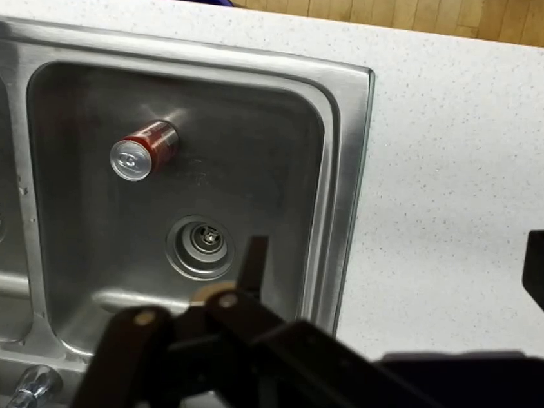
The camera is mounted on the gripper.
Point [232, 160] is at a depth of 701 mm.
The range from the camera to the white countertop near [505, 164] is 511 mm.
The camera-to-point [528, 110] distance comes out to 486 mm.
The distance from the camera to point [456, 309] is 587 mm.
